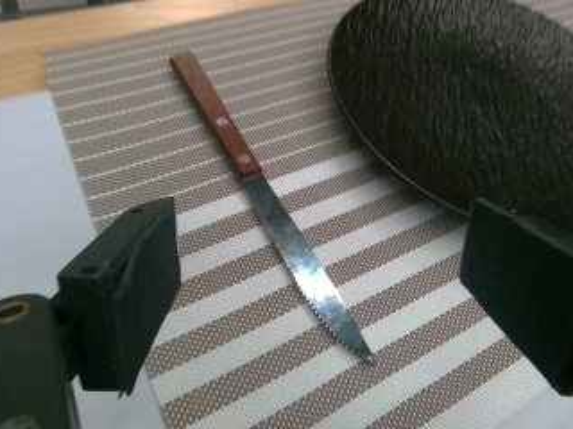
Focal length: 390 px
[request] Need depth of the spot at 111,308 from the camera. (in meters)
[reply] 0.066 m
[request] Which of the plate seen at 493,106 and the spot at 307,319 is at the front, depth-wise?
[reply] The spot at 307,319
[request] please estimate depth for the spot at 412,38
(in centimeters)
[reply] 27.0 cm
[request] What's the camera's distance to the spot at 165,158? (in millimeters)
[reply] 210 mm
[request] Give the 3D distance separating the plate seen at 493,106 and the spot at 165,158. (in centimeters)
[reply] 21.1 cm
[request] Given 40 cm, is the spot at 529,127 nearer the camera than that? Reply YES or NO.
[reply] YES
